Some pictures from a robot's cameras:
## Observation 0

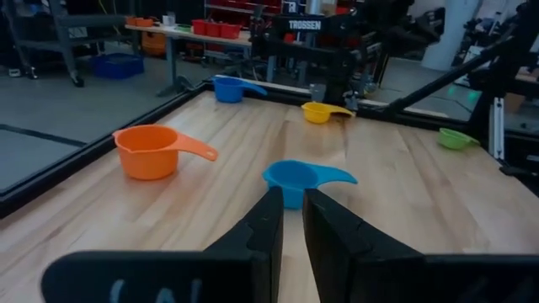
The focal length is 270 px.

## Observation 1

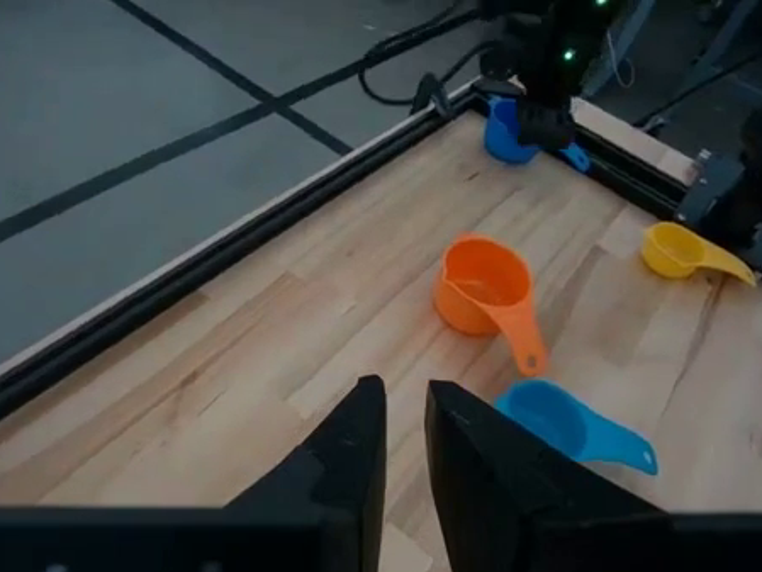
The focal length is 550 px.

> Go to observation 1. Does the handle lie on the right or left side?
right
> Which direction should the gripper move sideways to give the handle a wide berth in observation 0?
right
